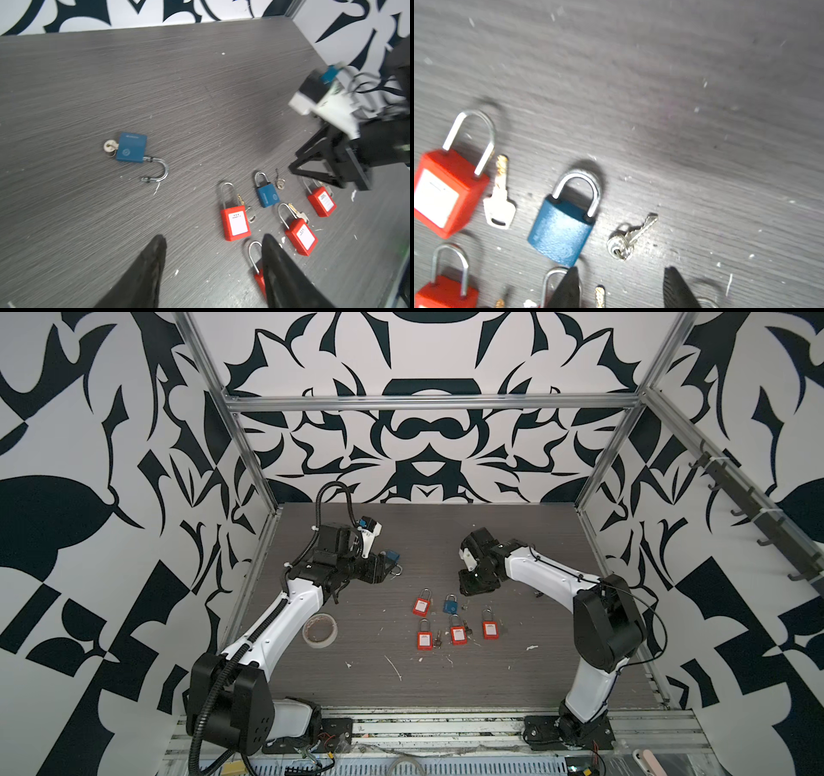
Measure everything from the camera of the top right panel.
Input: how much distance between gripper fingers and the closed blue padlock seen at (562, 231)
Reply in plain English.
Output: It's 67mm.
